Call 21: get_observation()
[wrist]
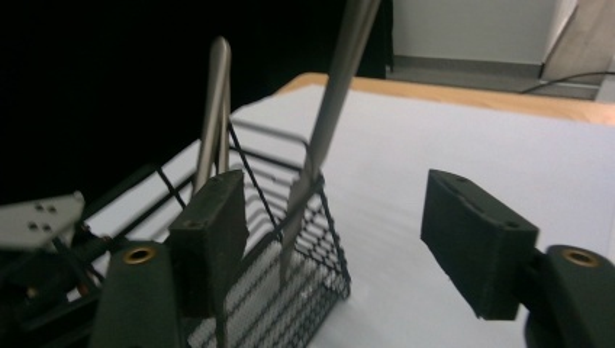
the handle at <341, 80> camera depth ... 129 millimeters
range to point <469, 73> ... 1725 millimeters
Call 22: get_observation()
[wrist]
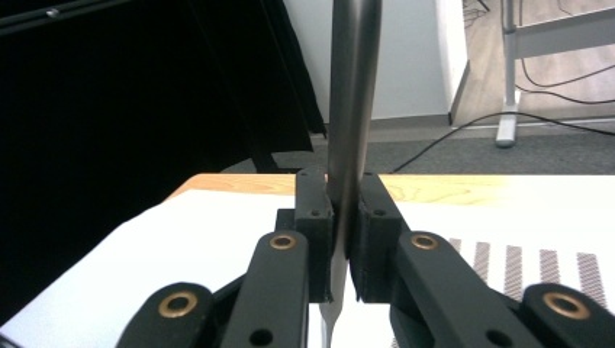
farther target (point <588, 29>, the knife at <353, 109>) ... Point <588, 29>
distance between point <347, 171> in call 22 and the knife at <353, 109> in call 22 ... 16 millimeters
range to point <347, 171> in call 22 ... 81 millimeters
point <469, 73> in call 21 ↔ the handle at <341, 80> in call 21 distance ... 1893 millimeters
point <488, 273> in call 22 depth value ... 253 millimeters
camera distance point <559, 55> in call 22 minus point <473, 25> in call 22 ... -1148 millimeters
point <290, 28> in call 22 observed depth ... 1769 millimeters
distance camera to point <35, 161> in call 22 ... 1018 millimeters
